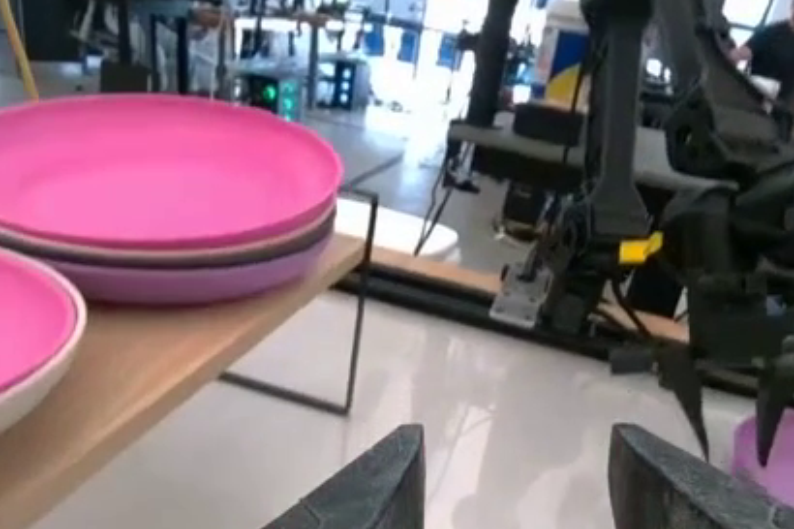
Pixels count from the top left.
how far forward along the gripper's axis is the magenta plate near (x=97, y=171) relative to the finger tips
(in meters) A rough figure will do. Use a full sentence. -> In the gripper's forward direction, the gap from the tips to the magenta plate near (x=97, y=171) measures 0.27 meters.
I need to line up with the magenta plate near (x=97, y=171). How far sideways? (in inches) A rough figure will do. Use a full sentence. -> Measured left/right from the fingertips, the magenta plate near (x=97, y=171) sits 9 inches left.
